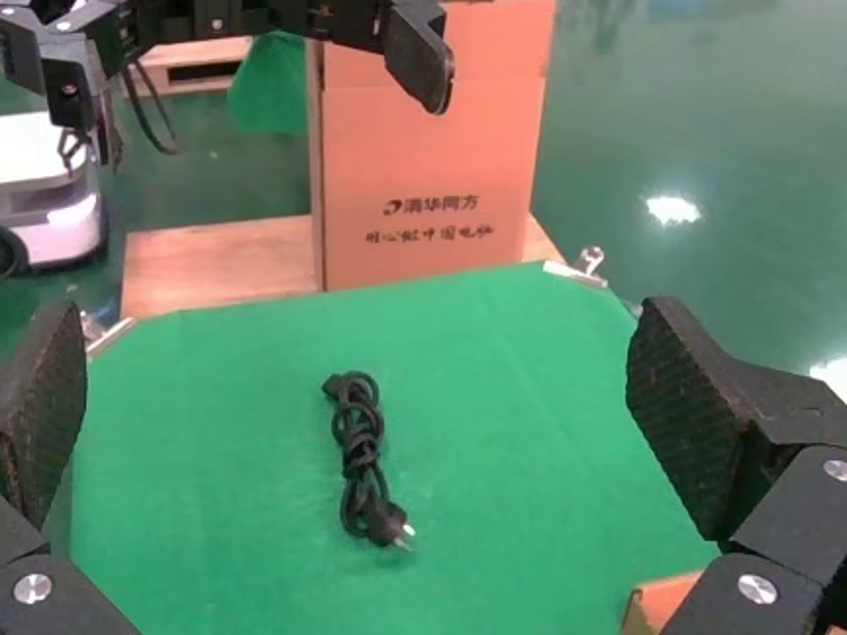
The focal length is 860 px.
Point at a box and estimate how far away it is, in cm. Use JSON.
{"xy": [420, 175], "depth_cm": 168.6}
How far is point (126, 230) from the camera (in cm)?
253.9
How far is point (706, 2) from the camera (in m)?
3.693
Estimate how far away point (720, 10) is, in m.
3.628
